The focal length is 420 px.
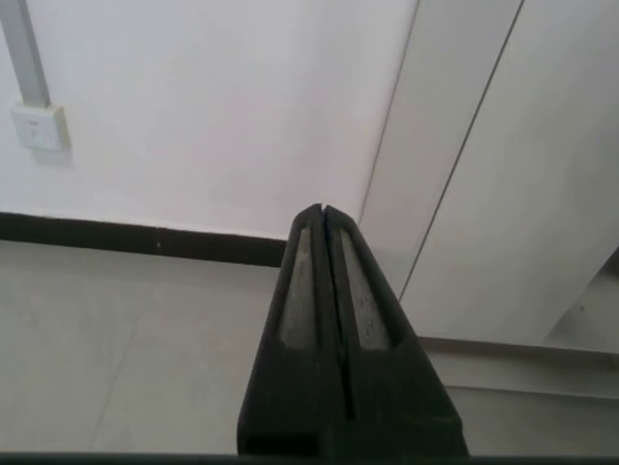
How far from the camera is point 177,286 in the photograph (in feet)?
2.182

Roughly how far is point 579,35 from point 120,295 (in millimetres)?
640

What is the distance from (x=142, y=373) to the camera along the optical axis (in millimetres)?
554

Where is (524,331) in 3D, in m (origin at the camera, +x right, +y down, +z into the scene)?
(0.282, 0.130, 0.561)

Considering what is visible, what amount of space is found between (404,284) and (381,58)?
0.968 feet

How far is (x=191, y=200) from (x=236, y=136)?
5.21 inches

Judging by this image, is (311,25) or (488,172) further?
(311,25)

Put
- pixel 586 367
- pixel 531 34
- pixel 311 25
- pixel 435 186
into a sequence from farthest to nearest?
pixel 586 367, pixel 311 25, pixel 435 186, pixel 531 34

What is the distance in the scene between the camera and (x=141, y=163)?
0.615 meters

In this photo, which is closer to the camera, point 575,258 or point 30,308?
point 575,258

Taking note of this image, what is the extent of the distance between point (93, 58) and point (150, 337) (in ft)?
1.273

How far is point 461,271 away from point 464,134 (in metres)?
0.170

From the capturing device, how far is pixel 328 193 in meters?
0.664

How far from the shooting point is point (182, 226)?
0.681 m

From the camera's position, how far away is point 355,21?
52.9 cm

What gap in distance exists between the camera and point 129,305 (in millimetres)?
626

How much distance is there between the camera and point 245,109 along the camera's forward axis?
581mm

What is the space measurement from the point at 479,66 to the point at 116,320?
564 mm

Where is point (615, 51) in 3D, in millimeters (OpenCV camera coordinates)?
(242, -144, 342)

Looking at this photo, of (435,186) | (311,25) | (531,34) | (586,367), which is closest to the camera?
(531,34)

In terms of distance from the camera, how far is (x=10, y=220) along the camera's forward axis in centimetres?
64.5

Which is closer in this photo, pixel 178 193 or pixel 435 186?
pixel 435 186

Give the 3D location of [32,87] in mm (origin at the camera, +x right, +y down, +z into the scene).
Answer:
(-367, -192, 532)
